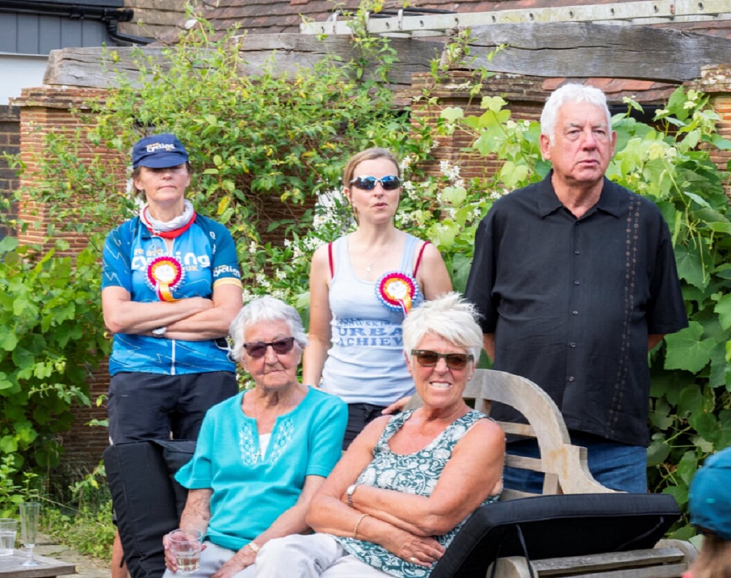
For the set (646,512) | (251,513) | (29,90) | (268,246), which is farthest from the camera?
(29,90)

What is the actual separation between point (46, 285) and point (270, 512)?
155 inches

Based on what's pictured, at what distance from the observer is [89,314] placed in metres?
7.66

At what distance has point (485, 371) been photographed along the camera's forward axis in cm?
392

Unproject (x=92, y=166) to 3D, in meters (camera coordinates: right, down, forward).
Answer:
(-1.81, -0.81, 8.55)

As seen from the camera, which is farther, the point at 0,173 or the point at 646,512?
the point at 0,173

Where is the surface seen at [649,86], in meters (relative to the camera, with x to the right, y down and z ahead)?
(1.67, -1.19, 7.61)

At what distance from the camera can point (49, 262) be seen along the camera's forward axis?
25.5 ft

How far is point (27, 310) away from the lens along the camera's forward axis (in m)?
7.35

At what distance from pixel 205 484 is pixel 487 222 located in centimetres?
128

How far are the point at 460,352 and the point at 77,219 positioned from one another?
5291 mm

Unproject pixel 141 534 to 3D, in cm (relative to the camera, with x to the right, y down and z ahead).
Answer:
(-74, 82, 430)

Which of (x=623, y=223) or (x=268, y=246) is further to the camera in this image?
(x=268, y=246)

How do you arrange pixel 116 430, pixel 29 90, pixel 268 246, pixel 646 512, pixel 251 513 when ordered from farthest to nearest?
pixel 29 90, pixel 268 246, pixel 116 430, pixel 251 513, pixel 646 512

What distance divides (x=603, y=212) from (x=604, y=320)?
1.08 ft

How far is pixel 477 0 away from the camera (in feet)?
28.2

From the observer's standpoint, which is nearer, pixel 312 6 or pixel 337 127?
pixel 337 127

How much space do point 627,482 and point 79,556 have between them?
3.94 m

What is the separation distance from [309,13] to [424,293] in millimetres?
5722

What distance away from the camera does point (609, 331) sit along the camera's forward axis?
376 cm

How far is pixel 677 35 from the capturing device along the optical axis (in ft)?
23.3

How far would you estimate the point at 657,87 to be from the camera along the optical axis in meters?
7.59

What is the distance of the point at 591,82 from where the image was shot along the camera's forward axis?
7832 millimetres
